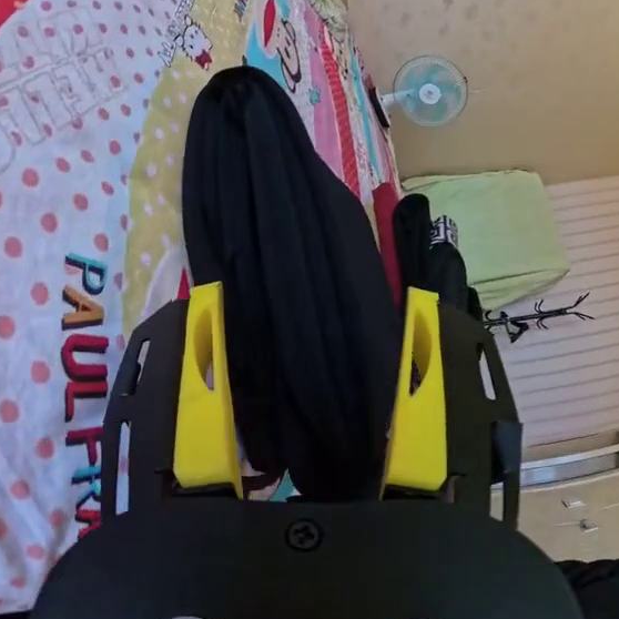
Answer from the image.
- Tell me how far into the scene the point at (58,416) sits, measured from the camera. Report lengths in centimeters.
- I'd say 10.8 centimeters.
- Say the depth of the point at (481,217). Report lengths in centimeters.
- I'd estimate 214.4 centimeters.
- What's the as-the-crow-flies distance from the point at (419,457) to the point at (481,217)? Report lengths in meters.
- Around 2.566 meters.
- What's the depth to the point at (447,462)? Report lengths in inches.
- Depth: 2.5 inches.
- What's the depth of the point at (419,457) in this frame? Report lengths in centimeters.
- Roughly 6.6 centimeters from the viewpoint.
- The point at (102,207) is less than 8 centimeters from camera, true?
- No.
